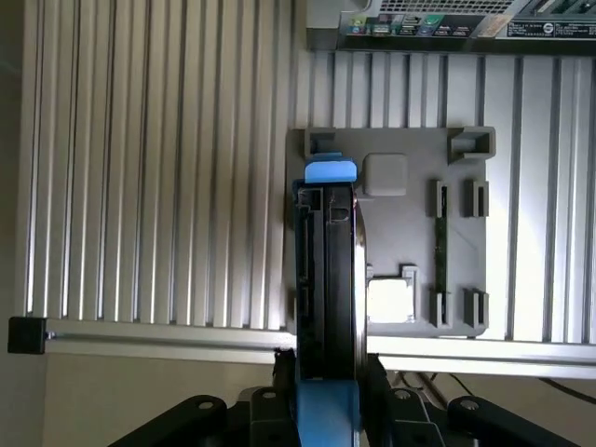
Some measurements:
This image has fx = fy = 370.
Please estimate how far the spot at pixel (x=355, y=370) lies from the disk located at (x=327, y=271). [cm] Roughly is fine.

The distance is about 3 cm.

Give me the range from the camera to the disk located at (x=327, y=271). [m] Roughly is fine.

The camera is 0.12 m from the disk located at (x=327, y=271).

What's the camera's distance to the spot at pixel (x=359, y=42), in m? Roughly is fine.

About 0.37 m from the camera.

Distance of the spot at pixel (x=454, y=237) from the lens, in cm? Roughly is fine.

Looks like 38 cm.

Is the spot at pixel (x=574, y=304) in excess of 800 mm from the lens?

No.

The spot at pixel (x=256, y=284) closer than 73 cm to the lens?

Yes.

